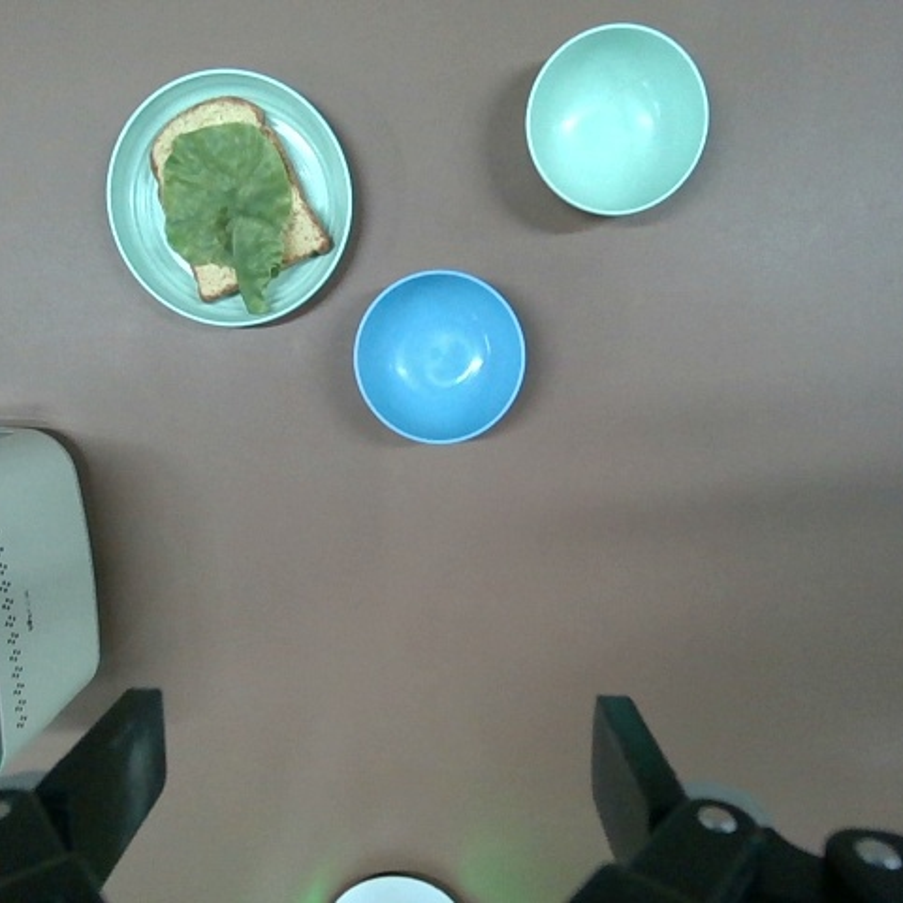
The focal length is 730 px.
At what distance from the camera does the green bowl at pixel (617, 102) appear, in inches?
22.6 inches from the camera.
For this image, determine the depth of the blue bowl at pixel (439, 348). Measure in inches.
The camera is 24.0 inches from the blue bowl at pixel (439, 348).
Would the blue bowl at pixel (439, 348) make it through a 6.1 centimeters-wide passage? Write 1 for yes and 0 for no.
0
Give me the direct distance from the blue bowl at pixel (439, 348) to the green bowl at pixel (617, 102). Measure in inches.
roughly 9.4 inches
